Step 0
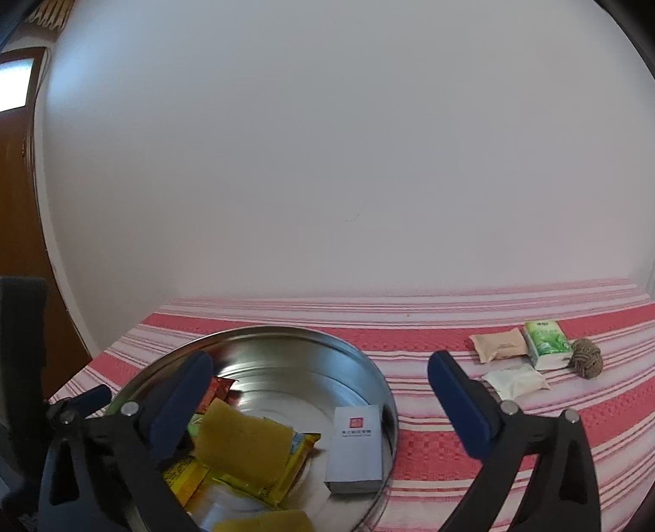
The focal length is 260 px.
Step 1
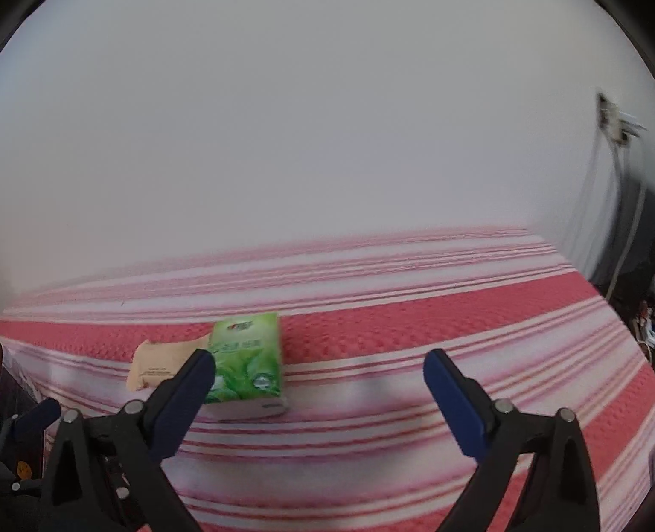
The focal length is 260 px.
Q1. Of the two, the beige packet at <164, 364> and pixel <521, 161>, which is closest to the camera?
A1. The beige packet at <164, 364>

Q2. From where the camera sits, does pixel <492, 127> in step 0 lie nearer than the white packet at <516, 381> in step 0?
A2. No

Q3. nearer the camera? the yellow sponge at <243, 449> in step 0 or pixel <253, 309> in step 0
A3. The yellow sponge at <243, 449> in step 0

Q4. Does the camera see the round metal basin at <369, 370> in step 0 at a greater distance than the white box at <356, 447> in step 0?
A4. Yes

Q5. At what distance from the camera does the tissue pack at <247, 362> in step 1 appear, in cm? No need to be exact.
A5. ~15 cm

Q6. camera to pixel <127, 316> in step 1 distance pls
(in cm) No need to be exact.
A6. ~23 cm

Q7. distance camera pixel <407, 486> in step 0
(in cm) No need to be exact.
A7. ~15 cm

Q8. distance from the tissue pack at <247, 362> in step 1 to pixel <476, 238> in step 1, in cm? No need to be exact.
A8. ~31 cm

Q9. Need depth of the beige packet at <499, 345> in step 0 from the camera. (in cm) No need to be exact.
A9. ~26 cm

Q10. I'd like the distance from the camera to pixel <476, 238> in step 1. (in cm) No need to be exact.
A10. ~31 cm

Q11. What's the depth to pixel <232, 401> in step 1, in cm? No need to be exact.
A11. ~13 cm

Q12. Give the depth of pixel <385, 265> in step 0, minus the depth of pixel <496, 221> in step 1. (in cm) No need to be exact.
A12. 10 cm

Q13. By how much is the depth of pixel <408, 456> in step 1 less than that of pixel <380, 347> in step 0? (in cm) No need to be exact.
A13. 21 cm

